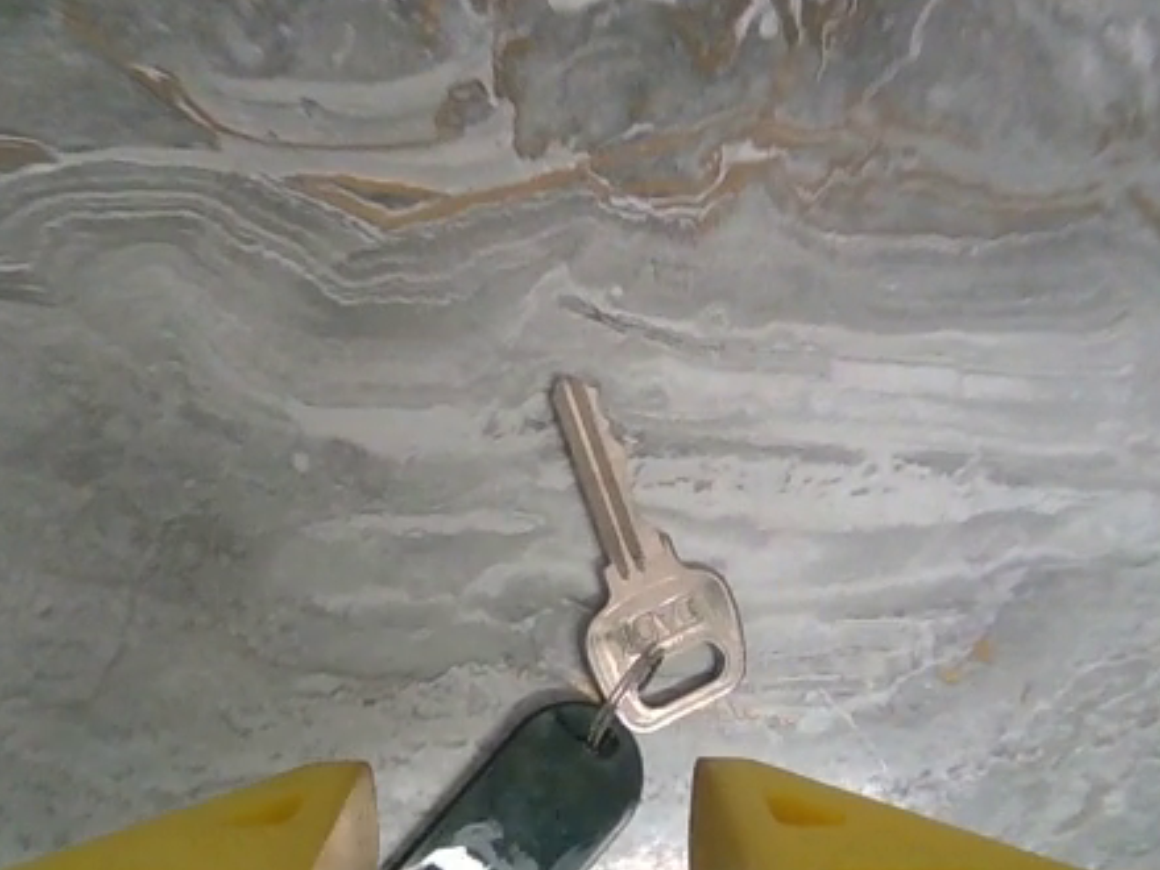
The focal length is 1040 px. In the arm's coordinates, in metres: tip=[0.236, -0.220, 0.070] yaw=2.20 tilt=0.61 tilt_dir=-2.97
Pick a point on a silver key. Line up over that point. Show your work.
Silver key: pixel (641, 591)
Going straight down, the gripper lands at: (416, 717)
Gap right in the image ≈ 0.035 m
Gap up in the image ≈ 0.017 m
Image right, in the arm's axes = (cos(yaw), sin(yaw)) = (cos(2.20), sin(2.20)) = (-0.589, 0.808)
Image up, in the arm's axes = (-sin(yaw), cos(yaw)) = (-0.808, -0.589)
Move = gap right · image right + gap up · image up = 0.035 · (-0.589, 0.808) + 0.017 · (-0.808, -0.589) = (-0.034, 0.018) m
Goal = tip + move = (0.236, -0.220) + (-0.034, 0.018) = (0.202, -0.202) m
Distance to move = √((-0.034)² + 0.018²) = 0.038 m
Lined up before moving (within 0.02 m)? 0.038 ≥ 0.02, so no
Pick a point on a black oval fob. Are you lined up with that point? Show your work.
Black oval fob: pixel (510, 855)
Going straight down, the gripper lands at: (416, 717)
Gap right in the image ≈ 0.013 m
Gap up in the image ≈ -0.019 m
Image right, in the arm's axes = (cos(yaw), sin(yaw)) = (cos(2.20), sin(2.20)) = (-0.589, 0.808)
Image up, in the arm's axes = (-sin(yaw), cos(yaw)) = (-0.808, -0.589)
Move = gap right · image right + gap up · image up = 0.013 · (-0.589, 0.808) + (-0.019) · (-0.808, -0.589) = (0.008, 0.022) m
Goal = tip + move = (0.236, -0.220) + (0.008, 0.022) = (0.244, -0.198) m
Distance to move = √(0.008² + 0.022²) = 0.023 m
Lined up (within 0.02 m)? 0.023 ≥ 0.02, so no
